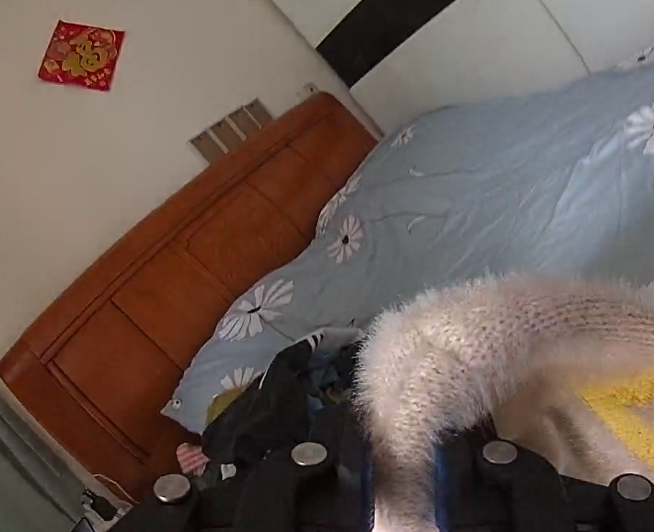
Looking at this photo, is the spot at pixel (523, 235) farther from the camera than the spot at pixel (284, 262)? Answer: no
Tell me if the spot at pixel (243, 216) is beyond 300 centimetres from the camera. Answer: no
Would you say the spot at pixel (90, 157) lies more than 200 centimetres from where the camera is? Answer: no
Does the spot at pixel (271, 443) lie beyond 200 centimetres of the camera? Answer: no
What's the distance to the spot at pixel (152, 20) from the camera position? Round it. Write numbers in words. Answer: one hundred sixty-seven centimetres
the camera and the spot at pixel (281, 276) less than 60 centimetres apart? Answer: no
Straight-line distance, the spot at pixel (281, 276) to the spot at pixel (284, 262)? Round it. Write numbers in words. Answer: twenty-one centimetres
